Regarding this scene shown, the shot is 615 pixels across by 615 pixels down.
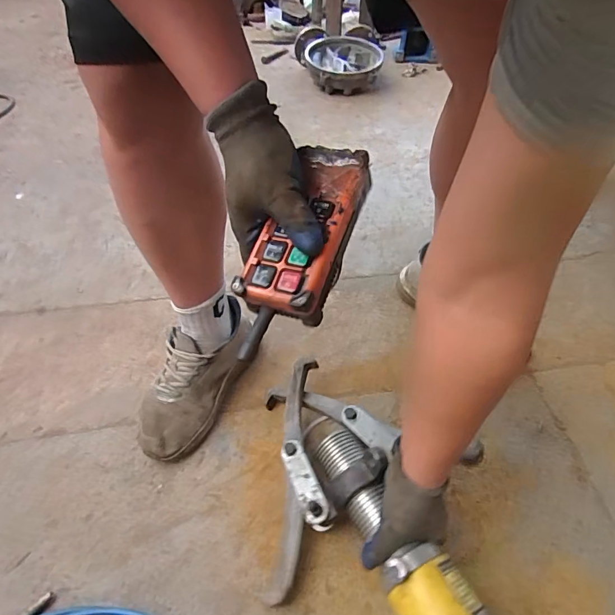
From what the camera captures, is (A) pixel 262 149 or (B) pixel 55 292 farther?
(B) pixel 55 292

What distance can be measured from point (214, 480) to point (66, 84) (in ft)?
5.424

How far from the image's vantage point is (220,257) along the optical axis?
633 millimetres

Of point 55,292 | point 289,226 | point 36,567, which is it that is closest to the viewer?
point 289,226

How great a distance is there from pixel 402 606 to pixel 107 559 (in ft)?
1.315

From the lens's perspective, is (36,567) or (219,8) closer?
(219,8)

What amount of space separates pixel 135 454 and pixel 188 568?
198mm

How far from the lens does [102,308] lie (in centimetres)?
90.8

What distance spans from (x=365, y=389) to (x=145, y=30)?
615 millimetres

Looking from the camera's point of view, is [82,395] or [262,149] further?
[82,395]

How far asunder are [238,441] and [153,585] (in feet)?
0.731

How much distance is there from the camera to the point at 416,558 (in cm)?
48.7

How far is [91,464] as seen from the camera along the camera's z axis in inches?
26.93

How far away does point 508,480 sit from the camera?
0.661 meters

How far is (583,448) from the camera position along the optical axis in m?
0.695

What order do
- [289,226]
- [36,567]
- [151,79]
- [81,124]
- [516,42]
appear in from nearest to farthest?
[516,42] → [289,226] → [151,79] → [36,567] → [81,124]

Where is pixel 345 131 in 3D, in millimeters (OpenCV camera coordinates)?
(132, -611, 1491)

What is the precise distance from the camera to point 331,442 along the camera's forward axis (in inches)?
24.92

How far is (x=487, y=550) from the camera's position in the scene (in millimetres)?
598

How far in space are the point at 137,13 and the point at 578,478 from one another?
0.812m

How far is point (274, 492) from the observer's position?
2.141 feet

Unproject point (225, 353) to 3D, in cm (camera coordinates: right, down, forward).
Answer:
(-14.1, 7.9, 73.4)

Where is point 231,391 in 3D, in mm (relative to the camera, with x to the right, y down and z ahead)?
(-135, 149, 763)
